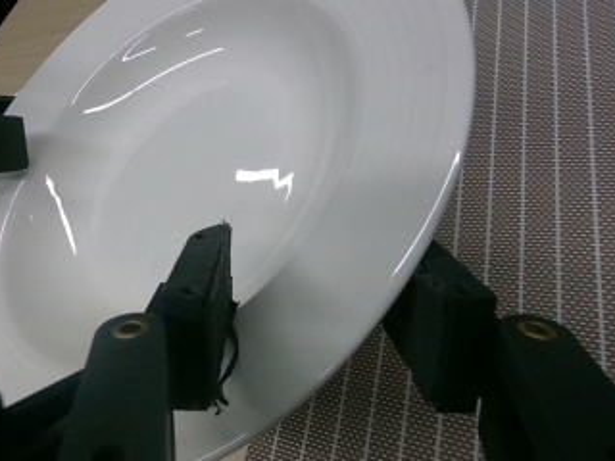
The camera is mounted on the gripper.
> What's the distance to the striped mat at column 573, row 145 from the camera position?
About 7.6 in from the camera.
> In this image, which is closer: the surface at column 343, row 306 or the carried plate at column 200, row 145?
I'd say the surface at column 343, row 306.
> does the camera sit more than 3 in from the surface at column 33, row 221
Yep
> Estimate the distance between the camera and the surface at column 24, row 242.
I'd estimate 6.5 in.
